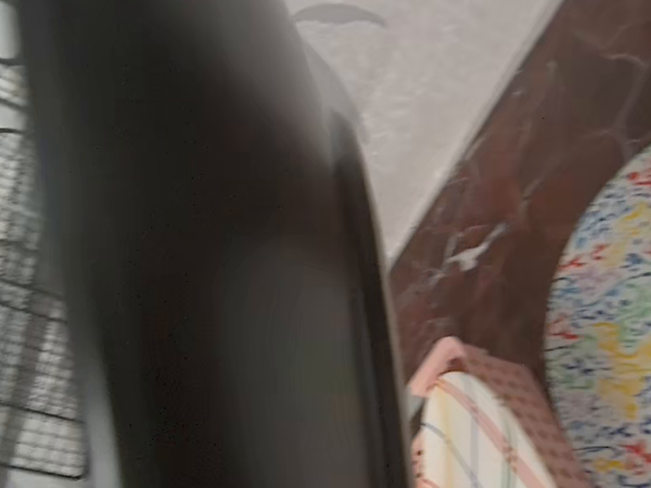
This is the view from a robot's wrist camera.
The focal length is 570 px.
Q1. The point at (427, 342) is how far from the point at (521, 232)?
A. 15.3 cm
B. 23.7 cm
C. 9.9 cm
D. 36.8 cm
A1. A

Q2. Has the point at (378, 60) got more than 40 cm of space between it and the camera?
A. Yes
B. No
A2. A

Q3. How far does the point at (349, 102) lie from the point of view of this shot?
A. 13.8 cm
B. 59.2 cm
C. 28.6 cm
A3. B

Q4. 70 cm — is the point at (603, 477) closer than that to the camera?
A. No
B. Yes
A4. B

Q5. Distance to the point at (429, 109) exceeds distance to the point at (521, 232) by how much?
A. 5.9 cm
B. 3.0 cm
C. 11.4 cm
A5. C

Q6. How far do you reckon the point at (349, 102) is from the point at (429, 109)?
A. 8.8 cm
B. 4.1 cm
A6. A

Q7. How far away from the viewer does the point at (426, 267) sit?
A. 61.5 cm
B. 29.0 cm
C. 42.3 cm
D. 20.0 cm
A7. A

